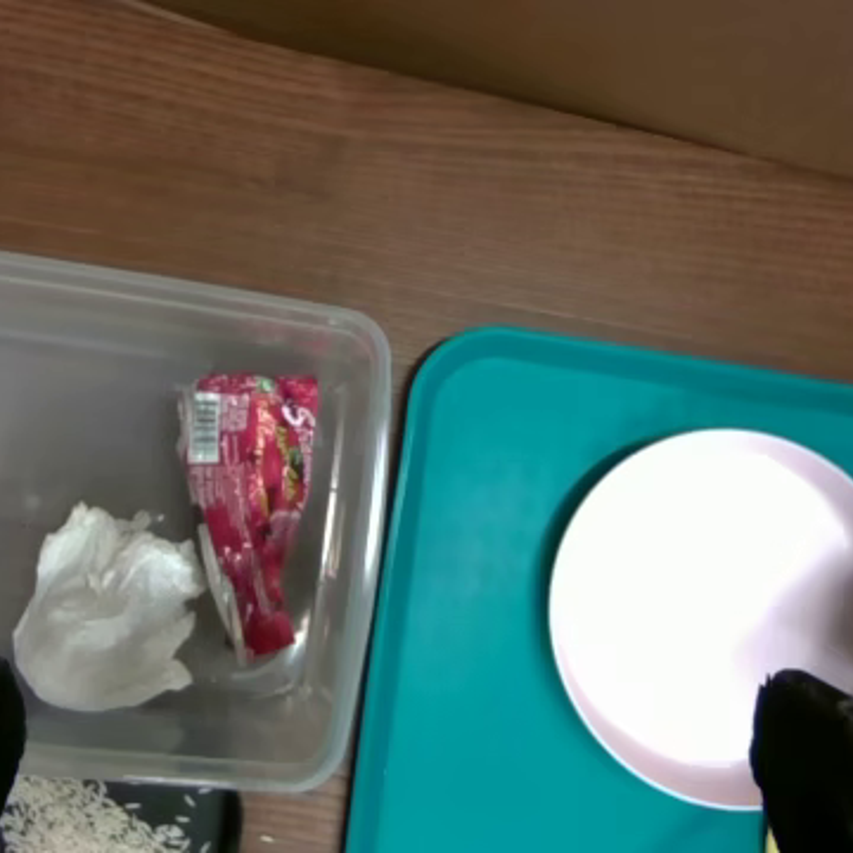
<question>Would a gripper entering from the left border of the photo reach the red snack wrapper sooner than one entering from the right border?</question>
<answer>Yes</answer>
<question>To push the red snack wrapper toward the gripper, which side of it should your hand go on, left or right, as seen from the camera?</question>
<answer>Left</answer>
